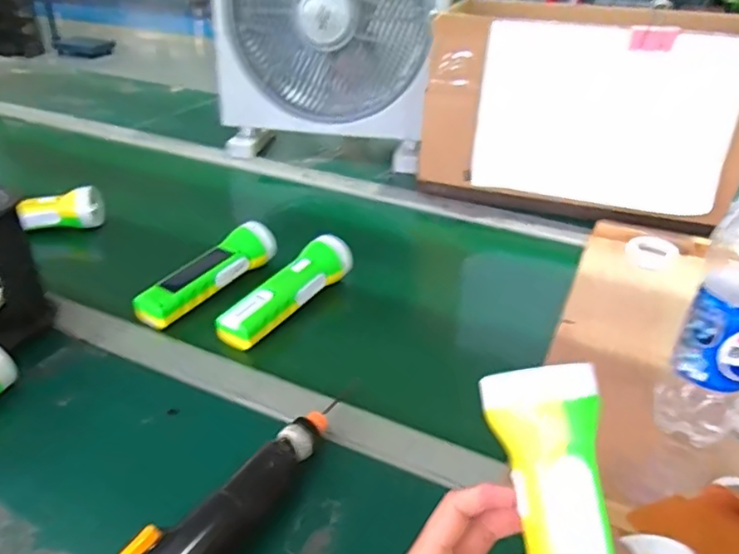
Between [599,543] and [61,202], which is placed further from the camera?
[61,202]

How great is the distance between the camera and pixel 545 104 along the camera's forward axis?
30.66 inches

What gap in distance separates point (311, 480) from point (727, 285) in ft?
1.126

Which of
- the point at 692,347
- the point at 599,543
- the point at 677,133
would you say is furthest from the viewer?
the point at 677,133

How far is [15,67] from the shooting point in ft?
5.589

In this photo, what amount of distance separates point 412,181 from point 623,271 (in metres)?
0.372

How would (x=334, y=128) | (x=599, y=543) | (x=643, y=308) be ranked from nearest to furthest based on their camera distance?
(x=599, y=543)
(x=643, y=308)
(x=334, y=128)

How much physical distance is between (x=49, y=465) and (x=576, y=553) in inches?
15.82

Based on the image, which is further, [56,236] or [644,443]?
[56,236]

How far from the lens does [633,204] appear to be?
0.792 m

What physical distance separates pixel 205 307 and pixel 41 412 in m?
0.197

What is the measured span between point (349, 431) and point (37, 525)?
0.238 m

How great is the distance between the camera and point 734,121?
71.1 cm

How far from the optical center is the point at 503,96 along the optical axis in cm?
78.1

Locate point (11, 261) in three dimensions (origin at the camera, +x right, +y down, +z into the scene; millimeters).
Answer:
(-341, -15, 571)

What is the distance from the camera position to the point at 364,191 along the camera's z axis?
0.960m

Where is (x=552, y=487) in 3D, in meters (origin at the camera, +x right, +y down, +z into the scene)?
(0.080, 0.092, 0.263)

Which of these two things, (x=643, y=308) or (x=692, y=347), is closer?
(x=692, y=347)

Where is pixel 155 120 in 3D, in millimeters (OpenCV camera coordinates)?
(-456, -334, 1277)

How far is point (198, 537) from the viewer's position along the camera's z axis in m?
0.385

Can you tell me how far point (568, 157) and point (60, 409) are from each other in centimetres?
66.6

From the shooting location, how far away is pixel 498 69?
30.10 inches

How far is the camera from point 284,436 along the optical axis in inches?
18.27
